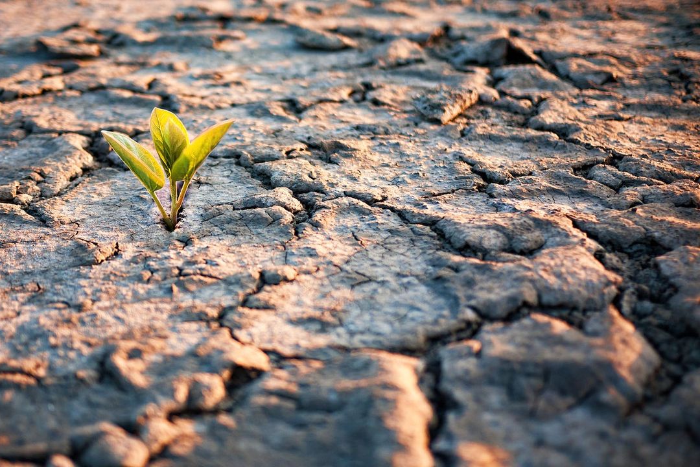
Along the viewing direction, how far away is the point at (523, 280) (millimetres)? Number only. 280
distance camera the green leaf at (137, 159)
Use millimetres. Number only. 312
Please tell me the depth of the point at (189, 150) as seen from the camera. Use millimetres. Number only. 310
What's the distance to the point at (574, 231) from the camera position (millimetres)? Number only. 314
